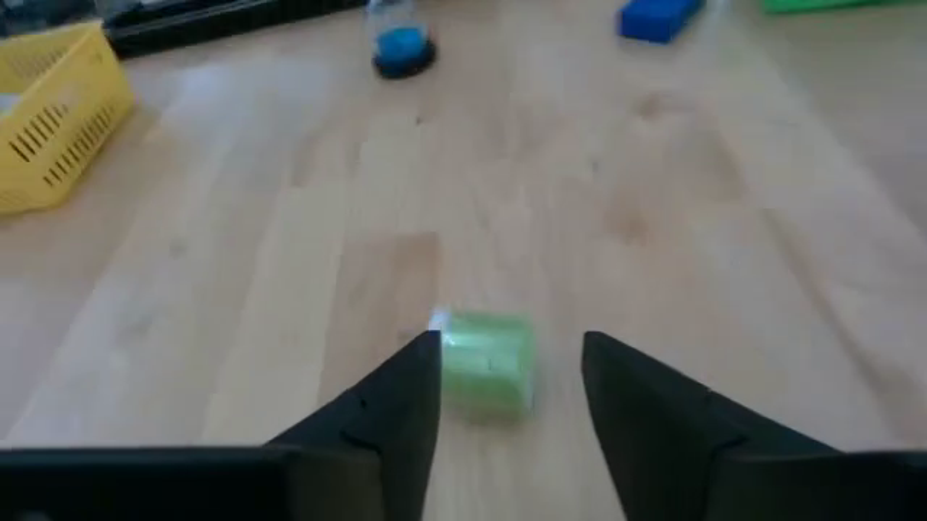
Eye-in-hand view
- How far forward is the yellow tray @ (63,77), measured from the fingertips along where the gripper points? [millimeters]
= 228
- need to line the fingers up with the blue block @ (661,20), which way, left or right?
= right
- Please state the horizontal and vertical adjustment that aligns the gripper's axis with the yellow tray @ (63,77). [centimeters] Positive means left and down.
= (+27, -7)
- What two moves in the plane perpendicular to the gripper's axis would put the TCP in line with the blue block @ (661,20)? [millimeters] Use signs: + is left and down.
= (-103, -97)
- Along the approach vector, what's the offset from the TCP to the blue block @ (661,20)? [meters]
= 0.21
